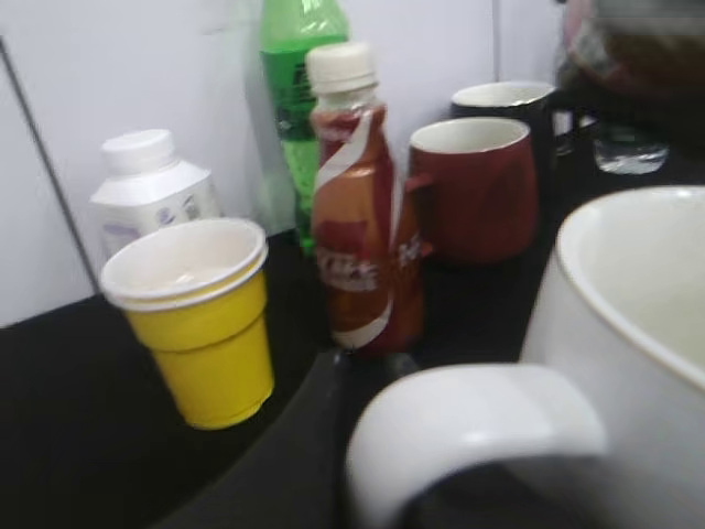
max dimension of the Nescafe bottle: 6 inches
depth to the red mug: 13 inches
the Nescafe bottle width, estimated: 2 inches
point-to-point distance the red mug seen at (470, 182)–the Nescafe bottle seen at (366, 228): 4 inches
